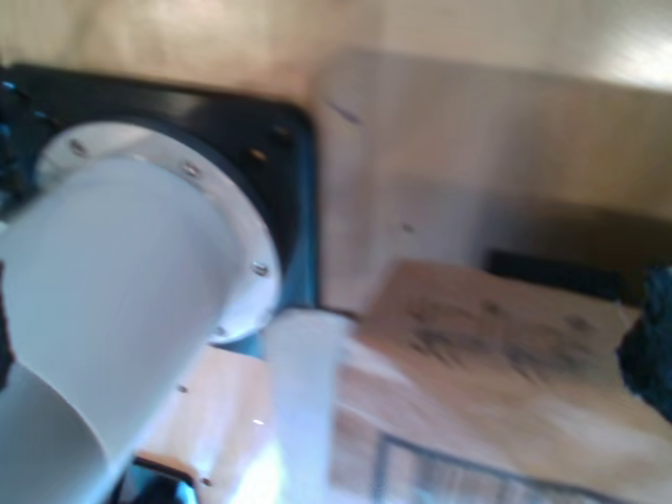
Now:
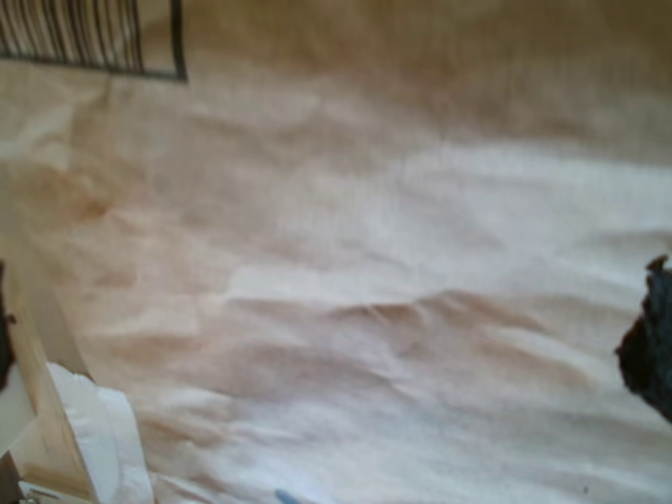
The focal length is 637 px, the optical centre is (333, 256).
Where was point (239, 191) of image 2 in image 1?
out of view
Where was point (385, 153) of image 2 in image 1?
out of view
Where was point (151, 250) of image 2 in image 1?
out of view
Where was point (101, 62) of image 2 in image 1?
out of view
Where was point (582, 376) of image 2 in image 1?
out of view
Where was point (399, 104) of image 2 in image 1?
out of view
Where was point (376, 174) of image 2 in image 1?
out of view
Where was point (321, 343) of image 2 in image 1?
out of view
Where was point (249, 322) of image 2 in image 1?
out of view
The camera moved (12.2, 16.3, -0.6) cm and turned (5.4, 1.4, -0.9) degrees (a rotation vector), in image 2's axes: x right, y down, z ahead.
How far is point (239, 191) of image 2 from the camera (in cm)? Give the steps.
Same point in image 1: out of view, so can't triangulate
Depth ≈ 21.3 cm
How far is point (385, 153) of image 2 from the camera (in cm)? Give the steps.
Same point in image 1: out of view, so can't triangulate
Depth ≈ 19.0 cm
